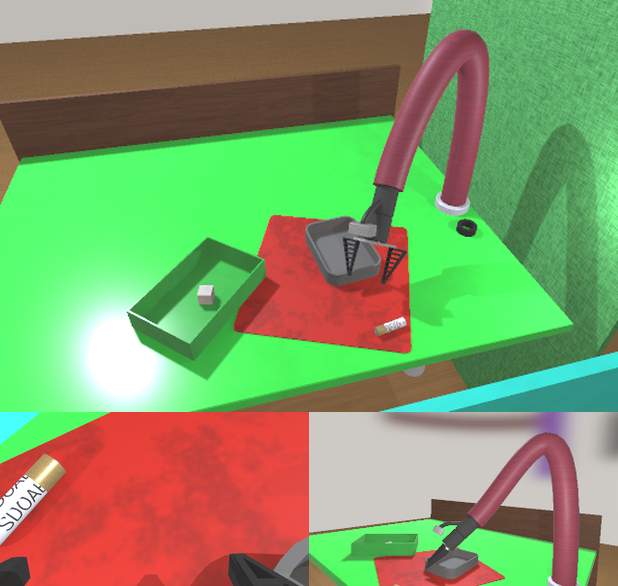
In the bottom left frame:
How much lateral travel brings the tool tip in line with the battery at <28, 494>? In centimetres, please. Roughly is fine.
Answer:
7 centimetres to the left
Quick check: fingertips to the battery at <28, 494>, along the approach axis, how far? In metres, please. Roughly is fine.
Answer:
0.07 metres
